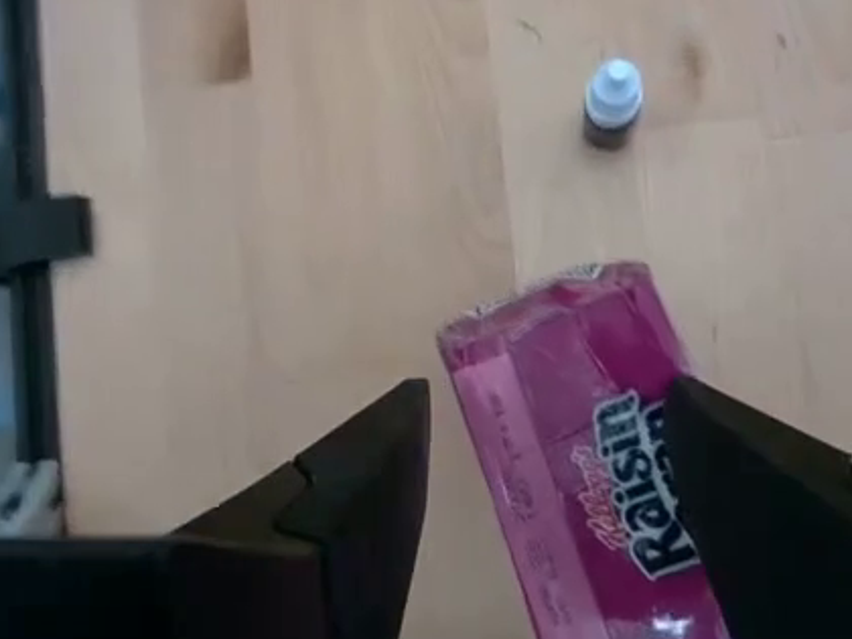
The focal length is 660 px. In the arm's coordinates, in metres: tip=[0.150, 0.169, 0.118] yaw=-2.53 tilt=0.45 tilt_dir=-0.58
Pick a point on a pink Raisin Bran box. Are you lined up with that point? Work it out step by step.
Pink Raisin Bran box: pixel (597, 455)
Going straight down, the gripper lands at: (549, 398)
Error right in the image: about 0.008 m
Error up in the image: about -0.009 m
Image right, in the arm's axes = (cos(yaw), sin(yaw)) = (cos(-2.53), sin(-2.53)) = (-0.819, -0.574)
Image up, in the arm's axes = (-sin(yaw), cos(yaw)) = (0.574, -0.819)
Move = error right * image right + error up * image up = 0.008 * (-0.819, -0.574) + (-0.009) * (0.574, -0.819) = (-0.012, 0.003) m
Goal = tip + move = (0.150, 0.169) + (-0.012, 0.003) = (0.138, 0.172) m
Distance to move = sqrt((-0.012)^2 + 0.003^2) = 0.012 m
Lined up (within 0.02 m)? 0.012 < 0.02, so yes
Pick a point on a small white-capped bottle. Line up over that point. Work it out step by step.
Small white-capped bottle: pixel (611, 104)
Going straight down, the gripper lands at: (549, 398)
Error right in the image: about 0.013 m
Error up in the image: about 0.081 m
Image right, in the arm's axes = (cos(yaw), sin(yaw)) = (cos(-2.53), sin(-2.53)) = (-0.819, -0.574)
Image up, in the arm's axes = (-sin(yaw), cos(yaw)) = (0.574, -0.819)
Move = error right * image right + error up * image up = 0.013 * (-0.819, -0.574) + 0.081 * (0.574, -0.819) = (0.036, -0.074) m
Goal = tip + move = (0.150, 0.169) + (0.036, -0.074) = (0.186, 0.095) m
Distance to move = sqrt(0.036^2 + (-0.074)^2) = 0.082 m
Lined up already (within 0.02 m)? 0.082 >= 0.02, so no
